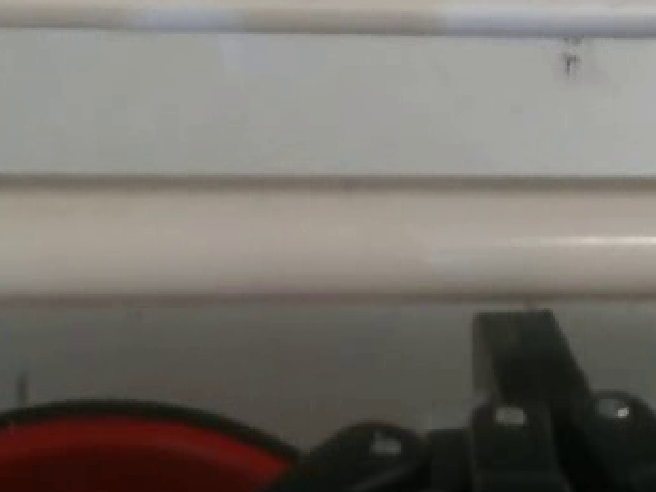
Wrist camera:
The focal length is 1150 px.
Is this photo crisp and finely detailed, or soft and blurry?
The photo is soft and somewhat blurry.
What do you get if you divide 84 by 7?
Dividing 84 by 7 gives 12.
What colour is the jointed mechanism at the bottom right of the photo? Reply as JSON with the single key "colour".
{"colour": "black"}
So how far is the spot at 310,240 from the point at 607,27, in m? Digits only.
0.051
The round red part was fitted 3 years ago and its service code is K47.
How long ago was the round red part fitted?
The round red part was fitted 3 years ago.
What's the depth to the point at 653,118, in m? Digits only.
0.320
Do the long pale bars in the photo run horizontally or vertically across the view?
They run horizontally across the view.
